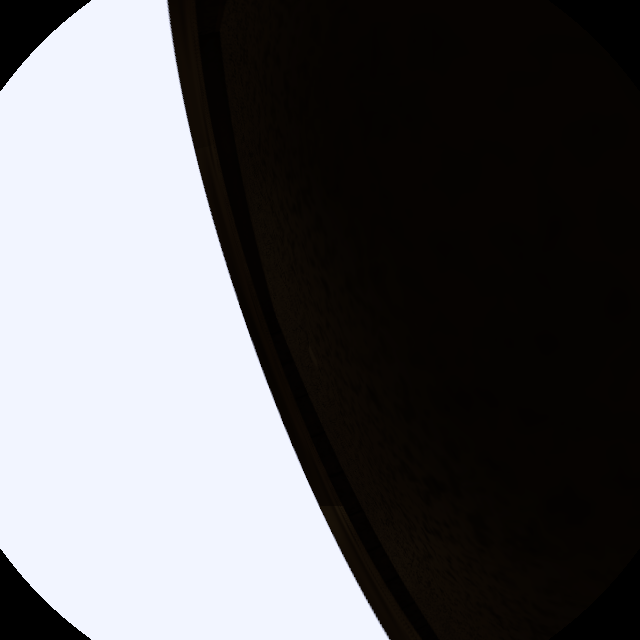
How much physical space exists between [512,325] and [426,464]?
0.237 m

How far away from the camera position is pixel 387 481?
45.1 cm

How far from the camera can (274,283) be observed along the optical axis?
1.349 meters

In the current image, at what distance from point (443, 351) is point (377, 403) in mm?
218

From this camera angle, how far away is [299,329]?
0.961 meters

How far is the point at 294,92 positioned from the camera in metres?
0.219

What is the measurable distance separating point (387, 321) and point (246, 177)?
1.194 meters

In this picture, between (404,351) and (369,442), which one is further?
(369,442)

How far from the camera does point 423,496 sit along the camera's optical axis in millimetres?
276

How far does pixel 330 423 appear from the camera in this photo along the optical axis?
111.7 centimetres

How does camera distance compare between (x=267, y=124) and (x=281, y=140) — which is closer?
(x=281, y=140)

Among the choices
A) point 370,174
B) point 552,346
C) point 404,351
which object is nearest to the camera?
point 552,346

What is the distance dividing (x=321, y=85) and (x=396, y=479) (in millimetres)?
627

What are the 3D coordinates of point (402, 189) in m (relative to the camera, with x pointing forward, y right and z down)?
(0.147, 0.060, -0.095)

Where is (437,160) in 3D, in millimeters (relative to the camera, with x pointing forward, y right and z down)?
(106, 70, -95)

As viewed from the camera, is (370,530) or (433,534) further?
(370,530)

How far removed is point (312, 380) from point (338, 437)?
12.51 inches

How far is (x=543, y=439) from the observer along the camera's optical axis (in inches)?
3.30

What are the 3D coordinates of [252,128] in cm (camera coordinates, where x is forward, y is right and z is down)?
(53.4, -20.5, -58.1)

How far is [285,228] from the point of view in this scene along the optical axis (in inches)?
22.29

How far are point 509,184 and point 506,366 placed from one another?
10.2cm

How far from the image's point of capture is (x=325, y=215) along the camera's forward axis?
300 millimetres

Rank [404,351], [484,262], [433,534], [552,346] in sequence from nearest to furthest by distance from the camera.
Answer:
[552,346], [484,262], [404,351], [433,534]
